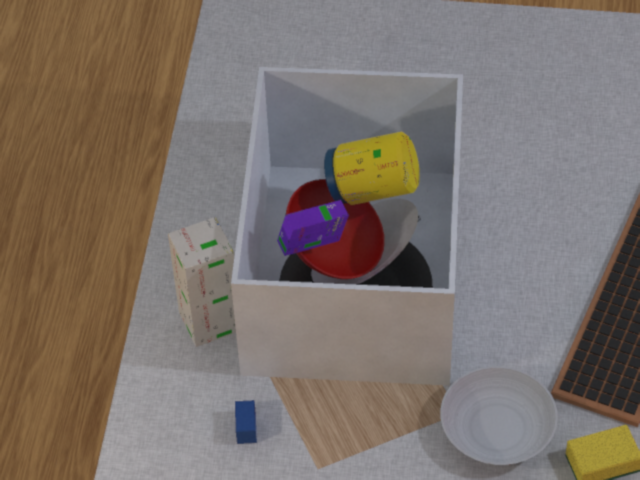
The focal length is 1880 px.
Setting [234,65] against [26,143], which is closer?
[234,65]

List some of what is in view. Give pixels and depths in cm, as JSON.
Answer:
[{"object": "jar", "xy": [372, 169], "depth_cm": 265.9}, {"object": "block", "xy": [245, 422], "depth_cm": 261.5}]

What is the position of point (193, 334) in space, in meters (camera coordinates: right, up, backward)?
(-0.182, -0.136, -2.716)

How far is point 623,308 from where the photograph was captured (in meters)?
2.740

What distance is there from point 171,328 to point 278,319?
235 mm

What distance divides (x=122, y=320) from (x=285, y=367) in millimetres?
1066

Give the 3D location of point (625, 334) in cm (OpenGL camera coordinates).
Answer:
(44.0, -13.6, -271.5)

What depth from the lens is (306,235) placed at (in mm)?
2628

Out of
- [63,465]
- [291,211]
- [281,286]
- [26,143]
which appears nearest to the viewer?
[281,286]

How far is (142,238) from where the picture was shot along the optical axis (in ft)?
12.520

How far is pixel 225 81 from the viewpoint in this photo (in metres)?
3.062

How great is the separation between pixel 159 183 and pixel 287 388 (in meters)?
1.293

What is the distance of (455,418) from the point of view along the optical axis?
8.638ft

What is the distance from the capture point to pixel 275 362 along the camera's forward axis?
2671 mm

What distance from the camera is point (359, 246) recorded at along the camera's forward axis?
2760 mm

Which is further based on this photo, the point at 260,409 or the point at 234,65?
the point at 234,65

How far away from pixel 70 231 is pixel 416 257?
3.988 ft

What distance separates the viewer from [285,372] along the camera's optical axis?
268.9cm
